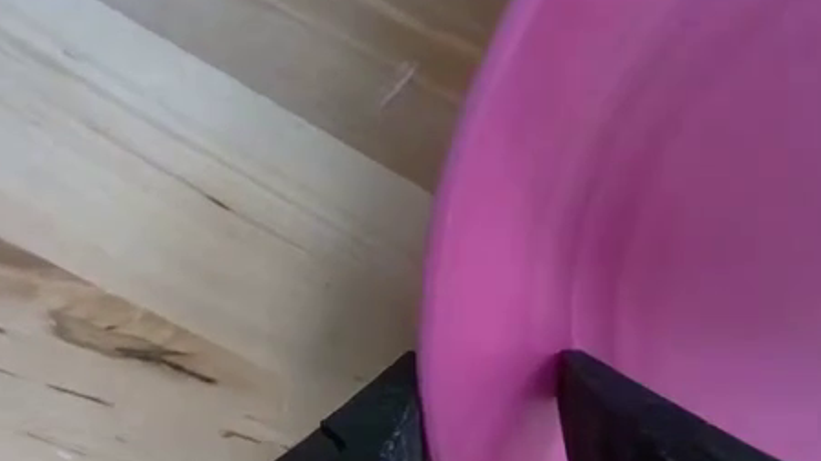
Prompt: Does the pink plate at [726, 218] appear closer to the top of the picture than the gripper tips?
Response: Yes.

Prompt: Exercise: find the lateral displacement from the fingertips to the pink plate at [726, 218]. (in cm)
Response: 4 centimeters to the right, more or less.

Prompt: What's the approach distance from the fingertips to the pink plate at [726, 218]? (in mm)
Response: That'd be 6 millimeters.

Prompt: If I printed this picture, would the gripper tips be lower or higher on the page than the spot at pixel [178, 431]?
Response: In the picture, the gripper tips appear higher than the spot at pixel [178, 431].

